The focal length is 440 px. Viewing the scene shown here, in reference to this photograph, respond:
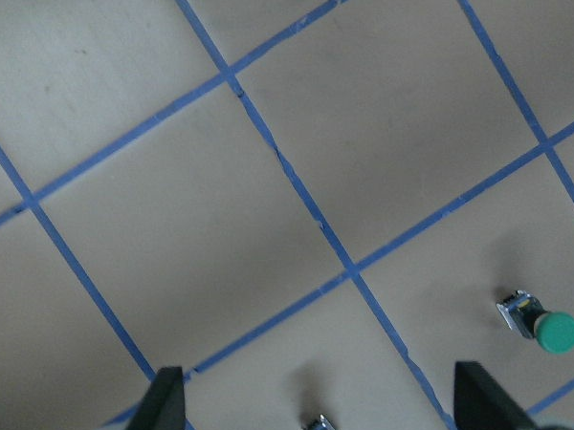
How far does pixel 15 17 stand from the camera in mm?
445

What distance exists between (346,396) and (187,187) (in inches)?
11.13

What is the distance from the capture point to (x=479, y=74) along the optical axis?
45.3 centimetres

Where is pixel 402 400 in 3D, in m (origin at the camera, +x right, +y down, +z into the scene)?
(0.126, 0.203, 0.485)

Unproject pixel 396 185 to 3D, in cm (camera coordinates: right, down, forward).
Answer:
(11.4, -3.0, 46.4)

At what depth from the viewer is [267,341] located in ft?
1.57

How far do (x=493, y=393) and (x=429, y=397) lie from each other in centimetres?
40.3

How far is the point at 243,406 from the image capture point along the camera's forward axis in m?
0.48

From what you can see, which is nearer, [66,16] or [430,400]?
[66,16]

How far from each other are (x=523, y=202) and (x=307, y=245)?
230 millimetres

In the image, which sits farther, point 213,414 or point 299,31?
point 213,414

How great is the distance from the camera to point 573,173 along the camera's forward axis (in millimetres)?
462

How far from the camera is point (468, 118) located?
457 millimetres

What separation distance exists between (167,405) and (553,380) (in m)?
0.50

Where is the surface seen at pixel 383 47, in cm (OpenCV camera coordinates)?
(9.7, -17.0, 45.1)

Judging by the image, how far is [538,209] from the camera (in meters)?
0.47

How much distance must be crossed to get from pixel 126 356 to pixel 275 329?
0.536ft

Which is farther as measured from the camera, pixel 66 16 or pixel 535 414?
pixel 535 414

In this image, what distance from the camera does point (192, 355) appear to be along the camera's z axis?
479mm

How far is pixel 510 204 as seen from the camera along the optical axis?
465mm

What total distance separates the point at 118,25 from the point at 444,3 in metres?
0.33
